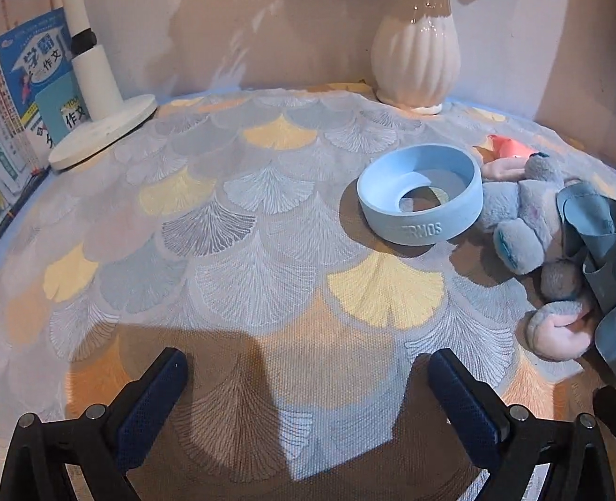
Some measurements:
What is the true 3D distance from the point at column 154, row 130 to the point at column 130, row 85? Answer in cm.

16.5 centimeters.

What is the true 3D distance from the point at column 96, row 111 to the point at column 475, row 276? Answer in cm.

41.0 centimeters.

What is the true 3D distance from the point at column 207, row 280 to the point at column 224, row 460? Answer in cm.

7.9 centimeters.

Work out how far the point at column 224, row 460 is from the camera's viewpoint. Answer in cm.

7.9 centimeters.

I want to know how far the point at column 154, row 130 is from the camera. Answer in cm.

22.8 centimeters.

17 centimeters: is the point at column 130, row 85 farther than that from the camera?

Yep.

